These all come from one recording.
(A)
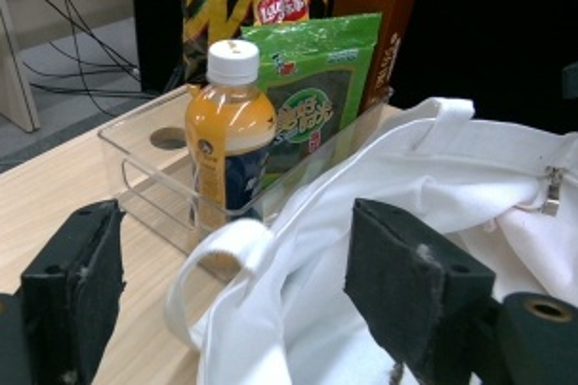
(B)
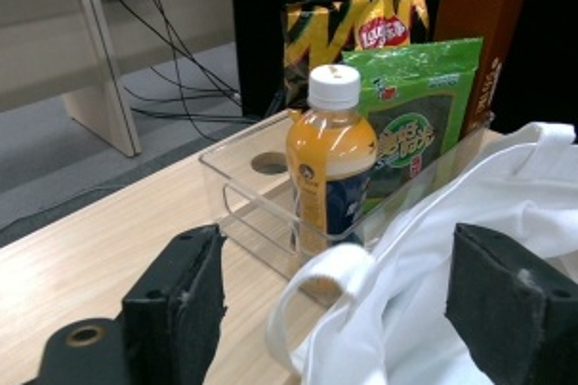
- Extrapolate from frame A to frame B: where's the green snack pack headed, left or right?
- Right
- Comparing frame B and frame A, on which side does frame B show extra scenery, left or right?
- Left
